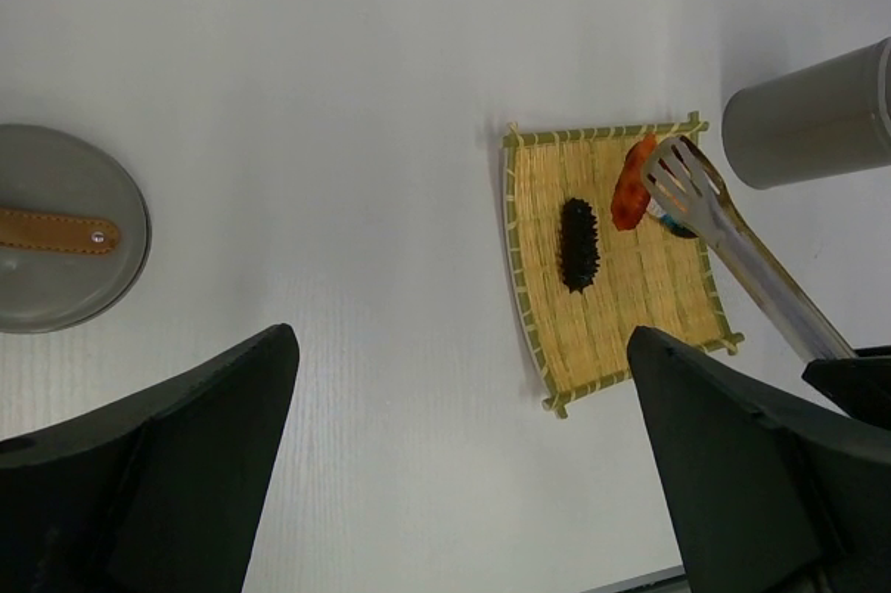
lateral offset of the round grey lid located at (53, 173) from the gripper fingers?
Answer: 219 mm to the left
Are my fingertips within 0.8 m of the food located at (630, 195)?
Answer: yes
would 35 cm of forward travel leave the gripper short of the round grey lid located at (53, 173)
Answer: no
